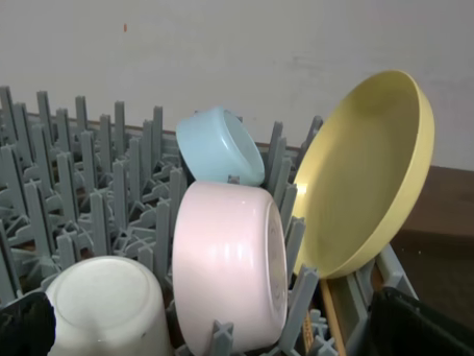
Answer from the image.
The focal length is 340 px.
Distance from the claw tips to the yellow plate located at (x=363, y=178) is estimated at 239 mm.
